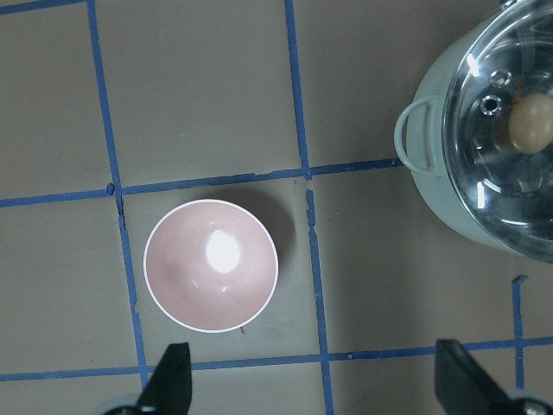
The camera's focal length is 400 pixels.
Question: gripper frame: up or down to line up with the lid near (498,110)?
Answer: Up.

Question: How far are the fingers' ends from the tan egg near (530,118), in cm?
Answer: Roughly 35.8 centimeters.

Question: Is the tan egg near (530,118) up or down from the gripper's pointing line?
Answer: Up.

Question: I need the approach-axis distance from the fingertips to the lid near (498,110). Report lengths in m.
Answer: Roughly 0.267 meters.

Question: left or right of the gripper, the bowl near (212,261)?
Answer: Left.

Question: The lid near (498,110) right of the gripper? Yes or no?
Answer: Yes.

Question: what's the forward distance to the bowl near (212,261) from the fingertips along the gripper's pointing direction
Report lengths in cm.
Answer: Roughly 33.9 centimeters.

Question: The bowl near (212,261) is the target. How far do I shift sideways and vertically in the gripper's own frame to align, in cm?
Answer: Left by 9.7 centimeters, down by 4.5 centimeters.

